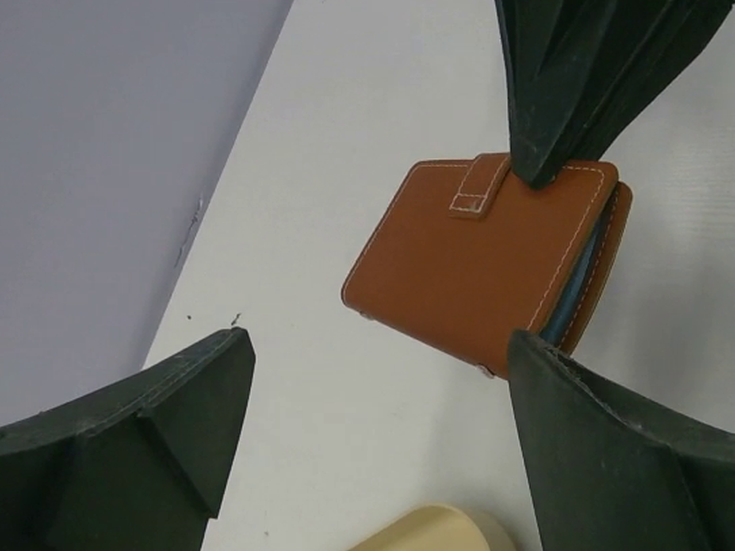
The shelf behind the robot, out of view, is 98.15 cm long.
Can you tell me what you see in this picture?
Dark gripper fingers surround a brown wallet with pale stitching above a white surface, with part of a beige object at the bottom edge.

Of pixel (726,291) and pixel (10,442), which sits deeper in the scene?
Pixel (726,291) is the farther one.

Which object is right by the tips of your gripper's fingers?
a brown wallet

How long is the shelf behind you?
The shelf behind me is 98.15 cm long.

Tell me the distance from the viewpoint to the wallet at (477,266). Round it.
Roughly 18 centimeters.

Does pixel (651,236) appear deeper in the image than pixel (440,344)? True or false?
True

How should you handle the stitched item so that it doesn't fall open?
grip it gently across both covers

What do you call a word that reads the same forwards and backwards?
A word that reads the same in both directions is called a palindrome.

